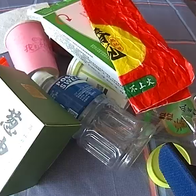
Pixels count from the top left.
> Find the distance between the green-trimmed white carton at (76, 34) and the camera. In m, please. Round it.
Looks like 0.23 m.
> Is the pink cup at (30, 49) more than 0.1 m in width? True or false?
False
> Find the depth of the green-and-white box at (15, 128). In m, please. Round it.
0.16 m, roughly.
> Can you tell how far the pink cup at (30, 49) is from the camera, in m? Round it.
I'd say 0.27 m.
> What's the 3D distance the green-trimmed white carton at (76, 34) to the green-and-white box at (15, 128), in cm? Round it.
Approximately 13 cm.
